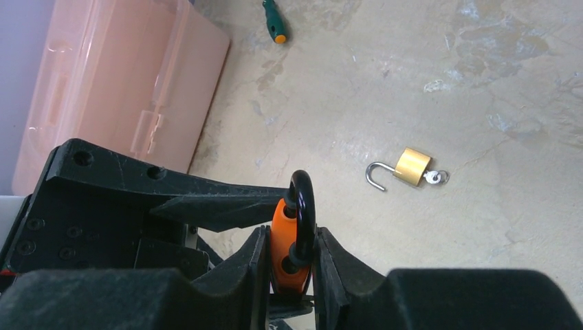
In terms of distance to the camera, between the spot at <537, 119> and the green-handled screwdriver at <275, 21> the larger belongs to the green-handled screwdriver at <275, 21>.
The z-distance from the camera to the spot at <522, 203> is 28.9cm.
Along the camera's viewing axis, the small brass padlock at <411, 167> is 33.8cm out.
The distance between the lens and the translucent pink plastic case at <116, 82> is 42.1cm.
